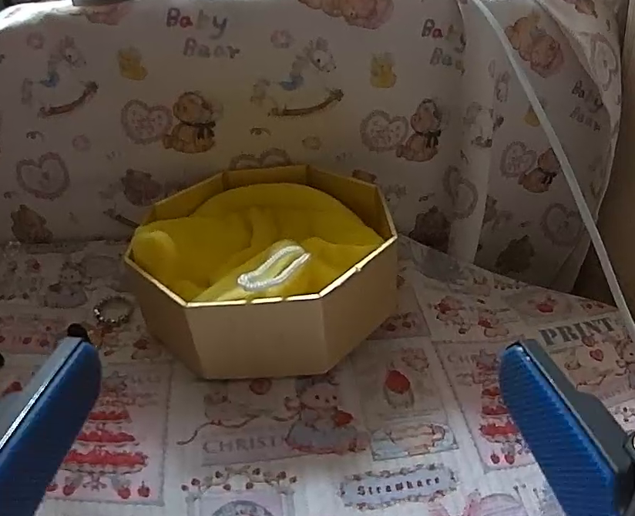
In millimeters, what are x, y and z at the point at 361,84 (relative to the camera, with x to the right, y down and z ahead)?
(23, -89, 230)

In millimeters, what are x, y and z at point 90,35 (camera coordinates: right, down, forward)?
(-113, -108, 197)

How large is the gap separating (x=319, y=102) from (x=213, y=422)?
0.529 ft

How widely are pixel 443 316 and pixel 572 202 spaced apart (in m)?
0.15

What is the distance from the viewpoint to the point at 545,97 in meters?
0.25

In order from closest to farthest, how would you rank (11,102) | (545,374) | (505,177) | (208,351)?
(545,374) < (208,351) < (11,102) < (505,177)

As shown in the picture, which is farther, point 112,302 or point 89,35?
point 112,302

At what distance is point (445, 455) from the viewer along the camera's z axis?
167 mm

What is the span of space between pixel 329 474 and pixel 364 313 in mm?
67

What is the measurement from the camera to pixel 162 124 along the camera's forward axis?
0.24 metres

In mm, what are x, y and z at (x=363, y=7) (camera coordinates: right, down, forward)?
(23, -121, 207)

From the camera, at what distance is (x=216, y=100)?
23.0 centimetres

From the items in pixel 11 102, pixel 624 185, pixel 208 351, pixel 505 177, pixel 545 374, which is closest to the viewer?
pixel 545 374

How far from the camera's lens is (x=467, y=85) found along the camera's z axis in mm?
230

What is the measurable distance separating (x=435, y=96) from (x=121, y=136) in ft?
0.58

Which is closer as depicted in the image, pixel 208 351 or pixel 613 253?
pixel 208 351

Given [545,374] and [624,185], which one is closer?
[545,374]

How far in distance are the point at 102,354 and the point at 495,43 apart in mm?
251

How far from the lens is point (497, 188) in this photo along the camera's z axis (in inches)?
11.33

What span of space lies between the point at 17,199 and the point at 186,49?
0.475 ft

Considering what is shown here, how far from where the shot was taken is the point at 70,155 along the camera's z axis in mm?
237

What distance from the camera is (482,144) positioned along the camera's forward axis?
24.0cm

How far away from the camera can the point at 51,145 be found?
23.0cm
